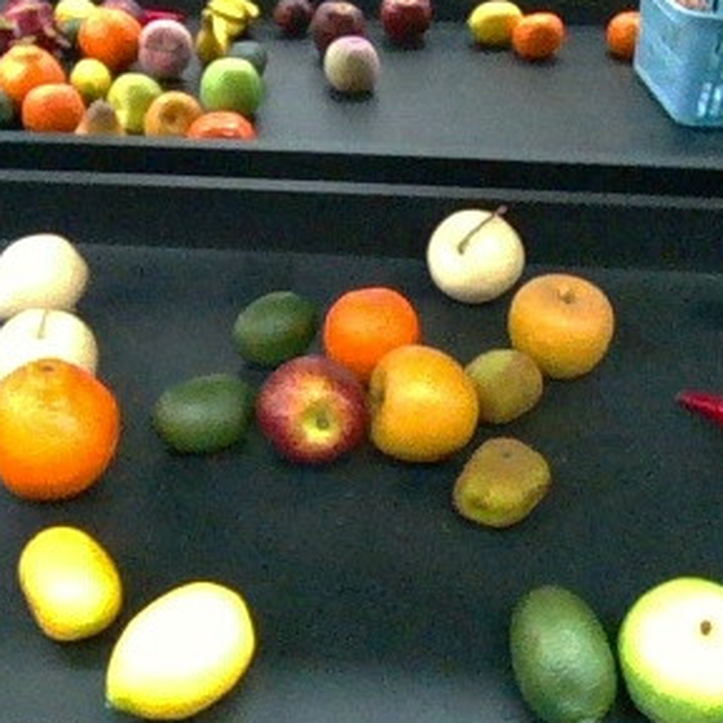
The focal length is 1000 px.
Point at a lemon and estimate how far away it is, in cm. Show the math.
Location: (179, 651)
Endpoints: (111, 704), (248, 606)
Size in pixels = √((248 − 111)² + (704 − 606)²) = 168 px
True size ≈ 9.3 cm
Depth = focal length × true size ÷ size in pixels = 1000 × 9.3 ÷ 168 = 55.4 cm
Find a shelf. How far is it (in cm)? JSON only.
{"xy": [357, 571], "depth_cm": 67.4}
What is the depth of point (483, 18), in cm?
185.2
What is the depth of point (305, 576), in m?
0.670
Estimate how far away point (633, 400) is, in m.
0.847
